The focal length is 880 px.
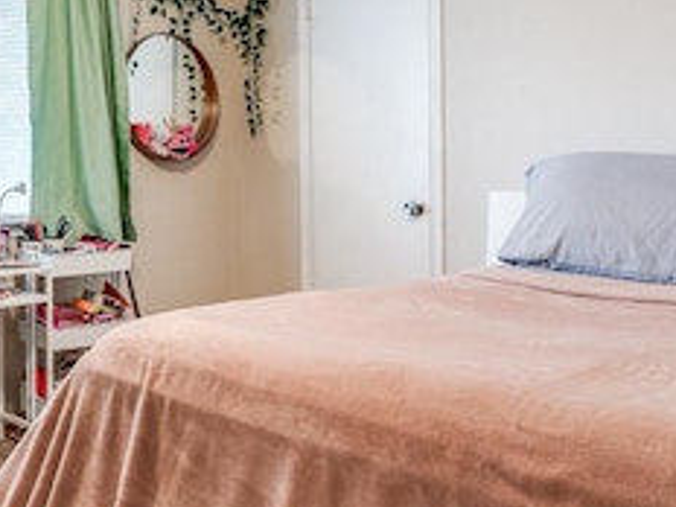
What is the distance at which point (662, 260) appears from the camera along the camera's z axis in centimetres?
261

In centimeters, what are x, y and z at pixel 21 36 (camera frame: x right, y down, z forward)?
(-133, -92, 348)

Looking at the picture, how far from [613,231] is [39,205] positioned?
207cm

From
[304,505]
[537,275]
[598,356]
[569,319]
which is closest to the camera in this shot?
[304,505]

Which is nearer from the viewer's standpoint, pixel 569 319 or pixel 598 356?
pixel 598 356

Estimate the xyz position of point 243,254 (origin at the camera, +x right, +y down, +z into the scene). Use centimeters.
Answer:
(-49, 0, 445)

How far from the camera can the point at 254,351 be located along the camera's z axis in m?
1.51

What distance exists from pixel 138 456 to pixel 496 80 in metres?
2.42

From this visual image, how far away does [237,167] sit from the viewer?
14.4 feet

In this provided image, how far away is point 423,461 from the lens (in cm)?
124

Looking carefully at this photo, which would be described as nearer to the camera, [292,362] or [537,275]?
[292,362]

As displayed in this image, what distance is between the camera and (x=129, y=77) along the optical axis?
3.87 m

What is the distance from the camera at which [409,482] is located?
1.24m

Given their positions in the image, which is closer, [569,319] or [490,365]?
[490,365]

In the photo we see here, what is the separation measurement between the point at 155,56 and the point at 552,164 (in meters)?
1.89

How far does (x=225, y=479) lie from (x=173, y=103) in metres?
2.94

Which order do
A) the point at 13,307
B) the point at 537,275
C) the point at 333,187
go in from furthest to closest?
1. the point at 333,187
2. the point at 13,307
3. the point at 537,275

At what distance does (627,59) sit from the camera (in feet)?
10.6

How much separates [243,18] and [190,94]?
46 centimetres

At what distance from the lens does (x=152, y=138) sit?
398 centimetres

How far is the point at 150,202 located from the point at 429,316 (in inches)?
91.6

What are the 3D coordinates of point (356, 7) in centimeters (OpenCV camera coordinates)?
(7, -108, 388)

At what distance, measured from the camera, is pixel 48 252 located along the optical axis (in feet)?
10.7
